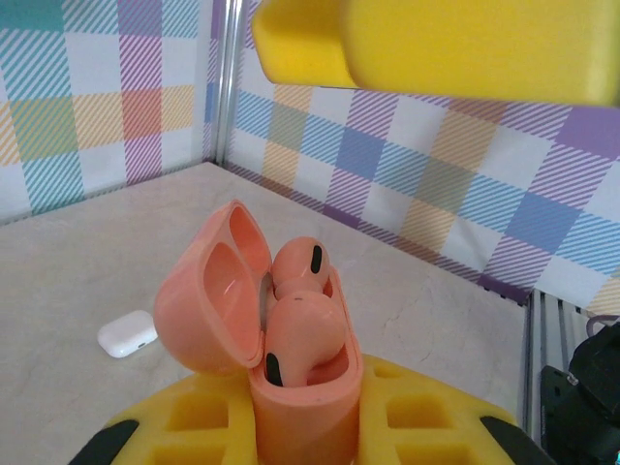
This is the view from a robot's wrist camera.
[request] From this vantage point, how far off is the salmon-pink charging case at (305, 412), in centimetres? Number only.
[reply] 6.1
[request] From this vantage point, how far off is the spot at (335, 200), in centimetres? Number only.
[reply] 83.5
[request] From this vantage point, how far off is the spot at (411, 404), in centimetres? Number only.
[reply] 6.7
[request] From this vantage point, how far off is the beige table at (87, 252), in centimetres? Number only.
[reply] 52.9
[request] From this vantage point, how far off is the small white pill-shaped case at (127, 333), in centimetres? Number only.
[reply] 40.4
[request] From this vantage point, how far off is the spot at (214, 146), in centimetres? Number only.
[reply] 91.1
